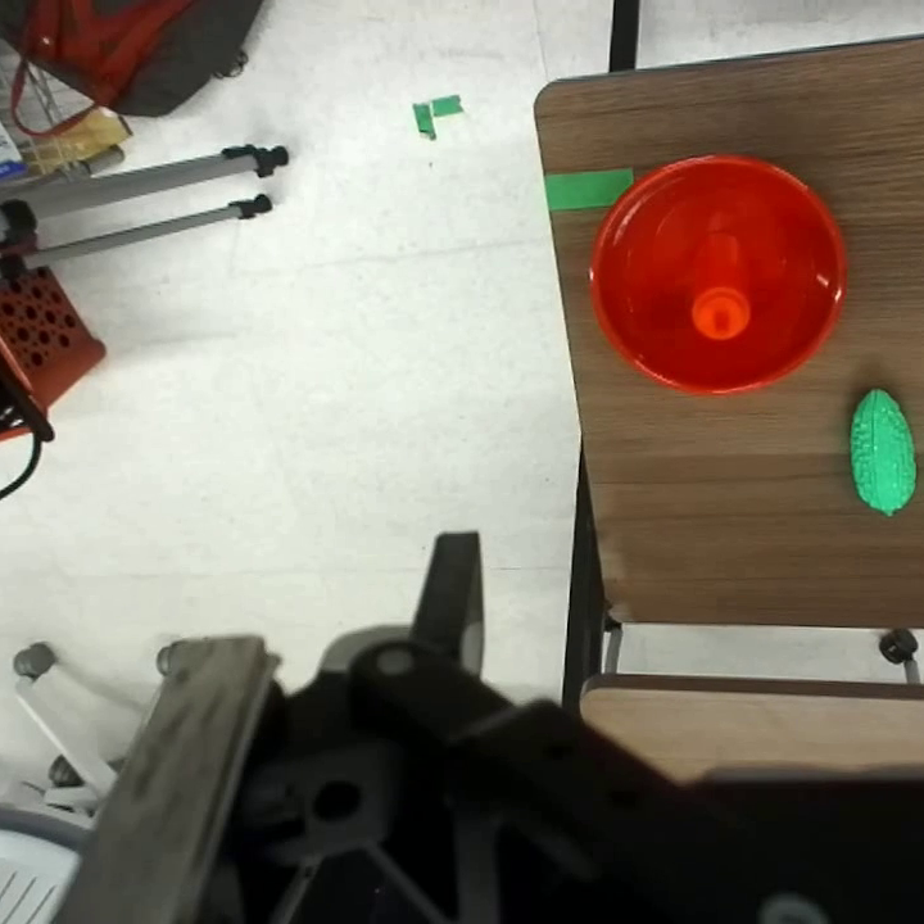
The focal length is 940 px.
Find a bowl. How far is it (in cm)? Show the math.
Location: (641, 315)
Endpoints: (590, 274), (846, 274)
Size in the image = 846 - 590 = 256 px
Actual size ~ 15.9 cm
Depth = focal length * actual size / size in the image = 940 * 15.9 / 256 = 58.4 cm
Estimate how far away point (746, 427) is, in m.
0.72
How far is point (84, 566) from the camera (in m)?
2.02
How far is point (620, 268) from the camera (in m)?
0.63
